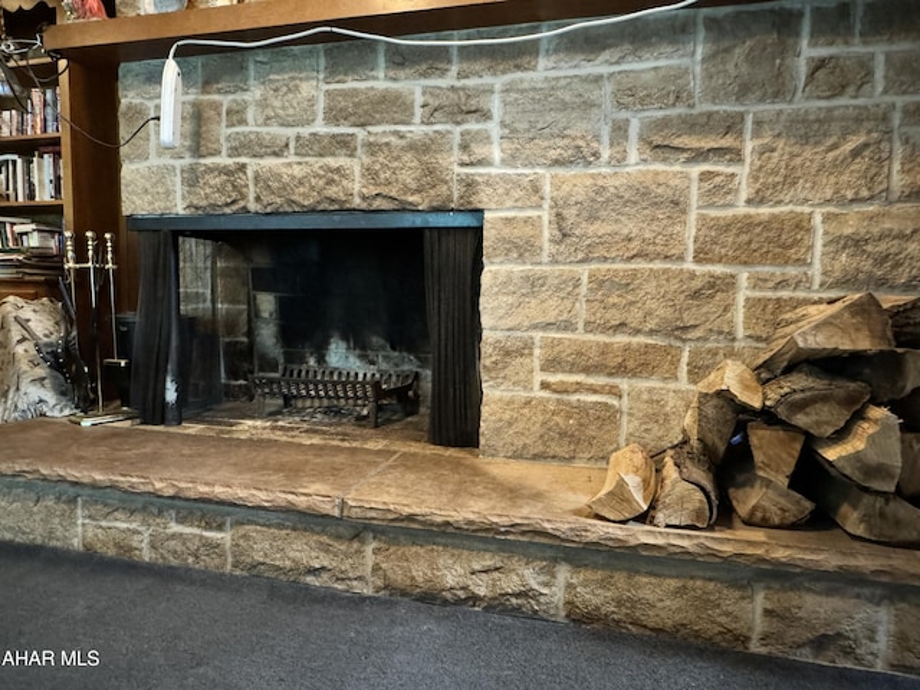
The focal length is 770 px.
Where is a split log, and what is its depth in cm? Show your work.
Location: (827, 334)
Edges: (755, 367), (886, 314)
Size in pixels = √((886 − 755)² + (367 − 314)²) = 141 px
Real size ≈ 33.1 cm
Depth = focal length × real size ÷ size in pixels = 770 × 33.1 ÷ 141 = 180.8 cm
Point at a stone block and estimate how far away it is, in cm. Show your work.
Location: (661, 605)
Edges: (565, 591), (752, 618)
Size in pixels = √((752 − 565)² + (618 − 591)²) = 189 px
Real size ≈ 46.7 cm
Depth = focal length × real size ÷ size in pixels = 770 × 46.7 ÷ 189 = 190.3 cm
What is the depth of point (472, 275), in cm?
241.3
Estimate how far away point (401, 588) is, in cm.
205.7
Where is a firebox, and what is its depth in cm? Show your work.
Location: (309, 309)
Edges: (140, 309), (476, 312)
Size in pixels = √((476 − 140)² + (312 − 309)²) = 336 px
Real size ≈ 128.3 cm
Depth = focal length × real size ÷ size in pixels = 770 × 128.3 ÷ 336 = 294.0 cm
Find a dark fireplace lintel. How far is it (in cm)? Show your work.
Location: (306, 220)
Edges: (128, 223), (482, 217)
Size in pixels = √((482 − 128)² + (223 − 217)²) = 354 px
Real size ≈ 115.9 cm
Depth = focal length × real size ÷ size in pixels = 770 × 115.9 ÷ 354 = 252.1 cm
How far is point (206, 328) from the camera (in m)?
3.002
